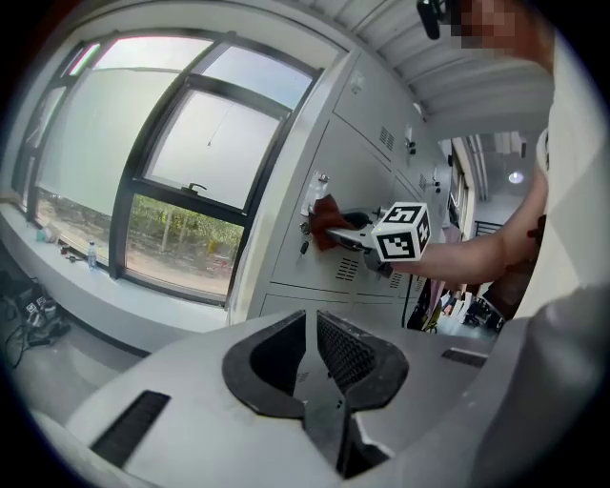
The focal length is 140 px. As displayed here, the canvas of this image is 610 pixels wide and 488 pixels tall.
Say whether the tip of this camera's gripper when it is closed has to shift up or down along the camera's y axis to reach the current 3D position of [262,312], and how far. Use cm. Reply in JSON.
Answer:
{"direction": "down", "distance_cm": 11.2}

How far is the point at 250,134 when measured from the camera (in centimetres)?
81.9

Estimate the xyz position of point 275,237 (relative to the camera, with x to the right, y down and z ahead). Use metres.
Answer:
(-0.063, -0.010, 0.297)

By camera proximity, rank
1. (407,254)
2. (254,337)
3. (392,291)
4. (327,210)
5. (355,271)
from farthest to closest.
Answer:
(392,291) → (355,271) → (327,210) → (407,254) → (254,337)

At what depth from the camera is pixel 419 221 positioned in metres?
0.17

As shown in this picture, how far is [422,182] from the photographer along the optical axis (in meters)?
0.51

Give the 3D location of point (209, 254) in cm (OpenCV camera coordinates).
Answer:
(-66.4, 7.9, 87.6)

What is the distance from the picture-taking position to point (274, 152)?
34.44 inches

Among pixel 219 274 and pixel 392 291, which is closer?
pixel 392 291

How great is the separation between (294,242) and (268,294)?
134 millimetres

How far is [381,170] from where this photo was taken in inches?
15.30

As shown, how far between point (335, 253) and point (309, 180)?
19.0 cm

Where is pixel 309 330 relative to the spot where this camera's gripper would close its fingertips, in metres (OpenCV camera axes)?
(0.001, 0.204, 0.272)

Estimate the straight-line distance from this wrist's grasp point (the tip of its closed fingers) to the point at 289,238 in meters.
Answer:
0.21

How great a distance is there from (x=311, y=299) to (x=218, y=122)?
1.19 meters

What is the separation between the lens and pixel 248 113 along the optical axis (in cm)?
77.3

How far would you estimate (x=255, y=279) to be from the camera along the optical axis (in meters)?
0.30

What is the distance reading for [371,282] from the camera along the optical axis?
0.45 m

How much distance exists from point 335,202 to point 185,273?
1.10 meters

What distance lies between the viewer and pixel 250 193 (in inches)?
34.65

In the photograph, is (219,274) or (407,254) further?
(219,274)

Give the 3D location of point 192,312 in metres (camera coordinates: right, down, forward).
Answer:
(-0.730, 0.447, 0.725)

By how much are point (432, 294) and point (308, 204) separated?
1.43 meters

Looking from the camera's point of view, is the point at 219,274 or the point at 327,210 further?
the point at 219,274

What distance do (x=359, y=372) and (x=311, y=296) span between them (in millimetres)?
313

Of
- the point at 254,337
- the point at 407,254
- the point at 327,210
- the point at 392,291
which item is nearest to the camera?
the point at 254,337

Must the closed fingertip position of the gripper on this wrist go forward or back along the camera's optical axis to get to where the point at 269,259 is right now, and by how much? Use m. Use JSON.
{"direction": "forward", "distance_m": 0.189}
